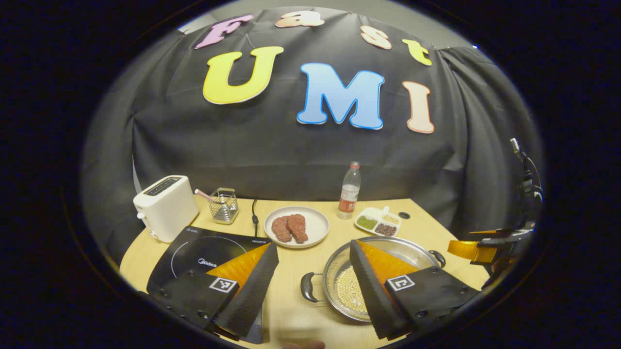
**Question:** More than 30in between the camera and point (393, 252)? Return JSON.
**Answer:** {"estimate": false}

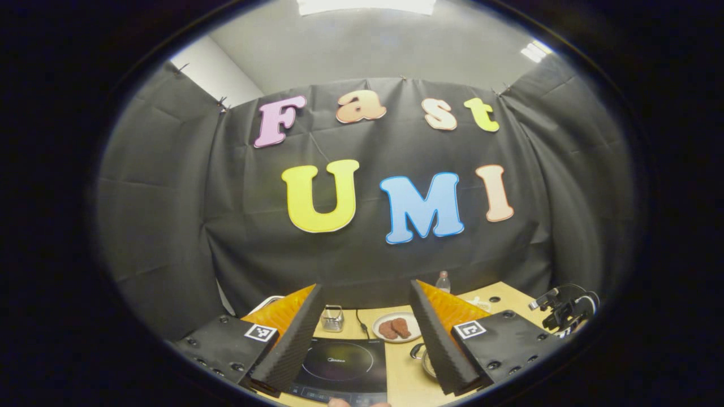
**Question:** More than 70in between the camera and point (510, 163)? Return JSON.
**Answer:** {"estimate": false}

